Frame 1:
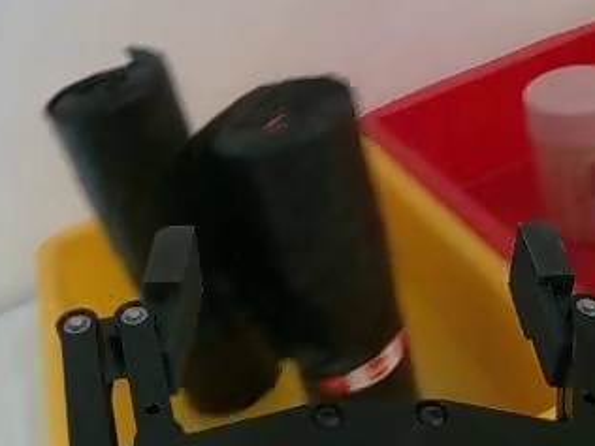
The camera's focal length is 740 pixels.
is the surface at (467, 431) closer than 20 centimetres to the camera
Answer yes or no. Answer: Yes.
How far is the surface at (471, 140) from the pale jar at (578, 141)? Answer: 11.4 centimetres.
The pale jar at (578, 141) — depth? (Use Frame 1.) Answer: 37.3 centimetres.
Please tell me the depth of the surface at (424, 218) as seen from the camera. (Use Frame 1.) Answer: 36.7 centimetres.
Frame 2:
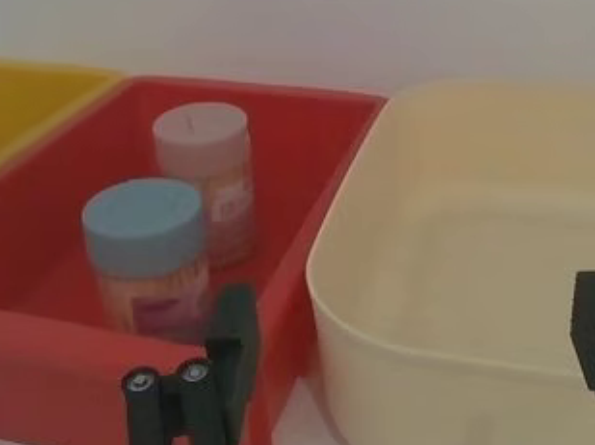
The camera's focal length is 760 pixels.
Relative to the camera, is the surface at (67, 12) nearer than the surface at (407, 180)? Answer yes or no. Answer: No.
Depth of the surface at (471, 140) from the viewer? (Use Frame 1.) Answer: 48.2 centimetres.
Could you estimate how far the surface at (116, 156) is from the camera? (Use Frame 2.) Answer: 48.7 centimetres.
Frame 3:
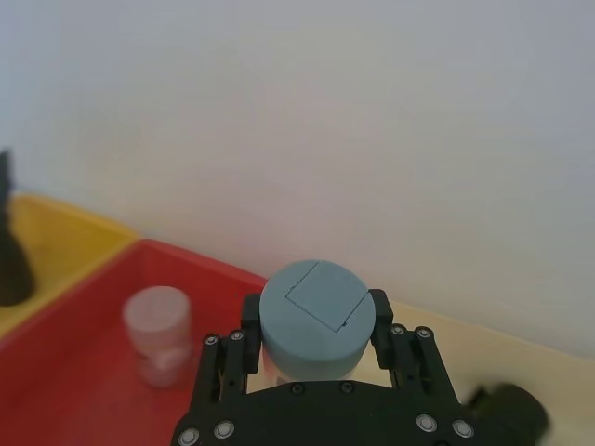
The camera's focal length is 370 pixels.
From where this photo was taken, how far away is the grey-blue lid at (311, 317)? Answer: 15.1 centimetres.
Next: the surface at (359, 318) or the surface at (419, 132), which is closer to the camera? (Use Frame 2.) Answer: The surface at (359, 318).
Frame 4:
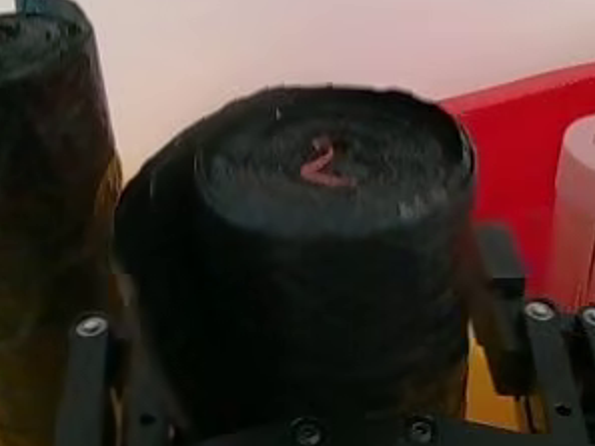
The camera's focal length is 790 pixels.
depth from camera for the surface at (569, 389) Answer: 14.6 centimetres.
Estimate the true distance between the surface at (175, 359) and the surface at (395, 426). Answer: 3.9 centimetres.
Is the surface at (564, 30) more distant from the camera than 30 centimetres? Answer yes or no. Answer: Yes.
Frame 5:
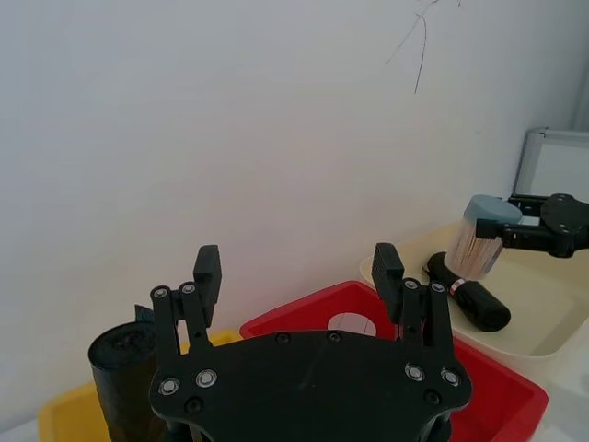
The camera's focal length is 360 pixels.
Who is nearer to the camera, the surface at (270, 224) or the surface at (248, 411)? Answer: The surface at (248, 411).
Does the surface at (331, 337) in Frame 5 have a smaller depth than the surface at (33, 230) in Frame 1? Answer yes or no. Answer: Yes.
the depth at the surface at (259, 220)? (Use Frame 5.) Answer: 45.8 centimetres.
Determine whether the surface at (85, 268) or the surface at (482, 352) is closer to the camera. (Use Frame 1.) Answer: The surface at (482, 352).
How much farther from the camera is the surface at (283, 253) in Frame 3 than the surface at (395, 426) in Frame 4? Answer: 31.1 centimetres.
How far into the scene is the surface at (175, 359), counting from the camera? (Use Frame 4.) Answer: 13.9 centimetres.
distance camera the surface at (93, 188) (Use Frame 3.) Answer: 50.2 centimetres.
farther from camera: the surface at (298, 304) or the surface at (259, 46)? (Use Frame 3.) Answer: The surface at (259, 46).
